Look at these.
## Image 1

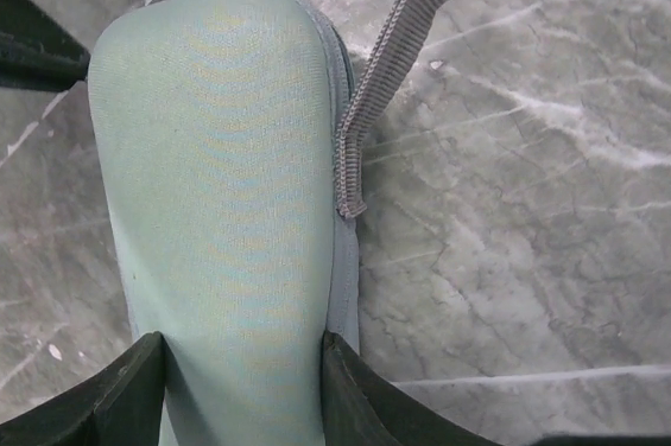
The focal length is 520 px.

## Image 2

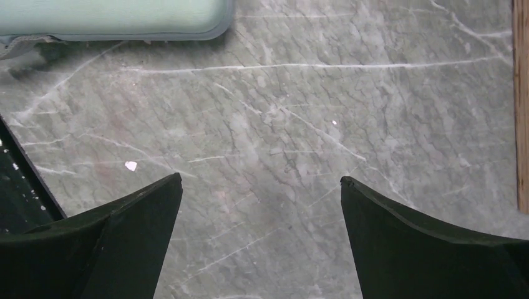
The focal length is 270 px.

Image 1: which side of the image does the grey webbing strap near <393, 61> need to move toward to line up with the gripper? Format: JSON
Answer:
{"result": "left"}
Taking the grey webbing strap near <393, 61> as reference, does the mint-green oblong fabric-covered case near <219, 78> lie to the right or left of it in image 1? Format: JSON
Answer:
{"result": "left"}
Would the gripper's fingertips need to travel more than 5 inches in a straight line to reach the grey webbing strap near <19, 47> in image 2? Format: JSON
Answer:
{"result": true}
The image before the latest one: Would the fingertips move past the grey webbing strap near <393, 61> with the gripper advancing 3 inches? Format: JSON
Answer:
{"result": true}
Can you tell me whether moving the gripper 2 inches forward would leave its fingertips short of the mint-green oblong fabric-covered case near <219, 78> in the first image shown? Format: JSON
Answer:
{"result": false}
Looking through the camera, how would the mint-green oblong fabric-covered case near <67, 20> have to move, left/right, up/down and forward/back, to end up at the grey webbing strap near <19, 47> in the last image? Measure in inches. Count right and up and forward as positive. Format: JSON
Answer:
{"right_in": -2.0, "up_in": -0.3, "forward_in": 0.9}
